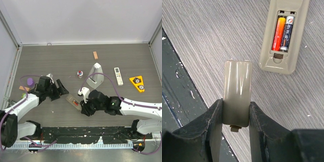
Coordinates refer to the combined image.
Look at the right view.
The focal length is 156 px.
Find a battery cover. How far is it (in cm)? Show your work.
Location: (238, 86)
Opposite edges: (235, 125), (238, 61)
Size in the image = sqrt((238 - 235)**2 + (125 - 61)**2) = 64 px
Physical size ~ 5.4 cm
Depth = focal length * physical size / size in the image = 156 * 5.4 / 64 = 13.2 cm
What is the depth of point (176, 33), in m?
0.258
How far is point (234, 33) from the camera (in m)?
0.233
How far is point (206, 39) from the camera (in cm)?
24.5
